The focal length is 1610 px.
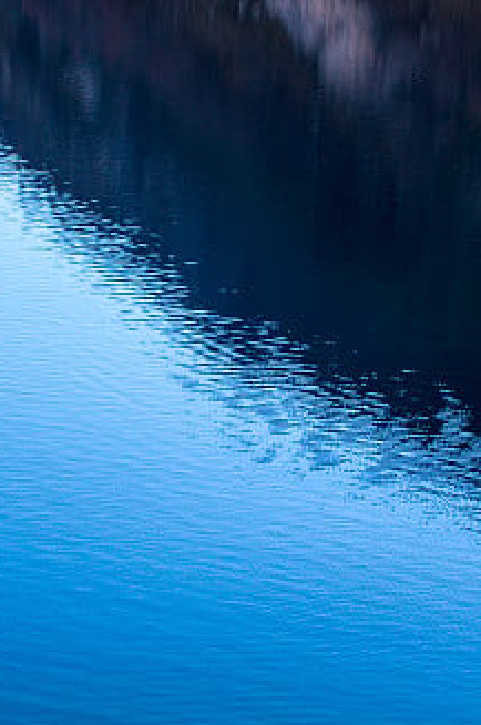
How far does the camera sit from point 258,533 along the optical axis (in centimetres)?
2290

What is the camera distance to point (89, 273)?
36368 mm

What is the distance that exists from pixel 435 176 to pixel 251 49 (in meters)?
22.9

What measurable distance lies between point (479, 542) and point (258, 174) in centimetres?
2381

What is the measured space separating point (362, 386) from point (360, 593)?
8084 mm

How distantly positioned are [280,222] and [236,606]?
20730 mm

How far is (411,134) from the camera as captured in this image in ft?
168

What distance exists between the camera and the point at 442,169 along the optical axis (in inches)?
1830

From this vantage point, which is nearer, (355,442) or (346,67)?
(355,442)

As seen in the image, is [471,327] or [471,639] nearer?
[471,639]

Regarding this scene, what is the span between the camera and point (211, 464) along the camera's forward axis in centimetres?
2540

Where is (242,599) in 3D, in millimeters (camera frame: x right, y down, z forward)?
(23, 3070, 20918)

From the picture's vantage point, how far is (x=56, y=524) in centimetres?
2291

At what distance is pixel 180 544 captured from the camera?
2250 centimetres

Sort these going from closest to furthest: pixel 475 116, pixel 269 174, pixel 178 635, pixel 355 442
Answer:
1. pixel 178 635
2. pixel 355 442
3. pixel 269 174
4. pixel 475 116

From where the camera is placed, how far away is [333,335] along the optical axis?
104ft

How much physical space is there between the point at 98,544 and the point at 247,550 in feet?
6.78

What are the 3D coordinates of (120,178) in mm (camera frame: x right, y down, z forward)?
(-3388, -5212, 45367)

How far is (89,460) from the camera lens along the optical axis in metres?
25.4

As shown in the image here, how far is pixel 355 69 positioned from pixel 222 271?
2778 centimetres

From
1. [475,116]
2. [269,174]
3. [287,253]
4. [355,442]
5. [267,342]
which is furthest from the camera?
[475,116]

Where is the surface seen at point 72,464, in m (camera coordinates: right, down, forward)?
(-2.64, 1.59, 25.09)

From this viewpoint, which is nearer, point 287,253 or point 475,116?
point 287,253
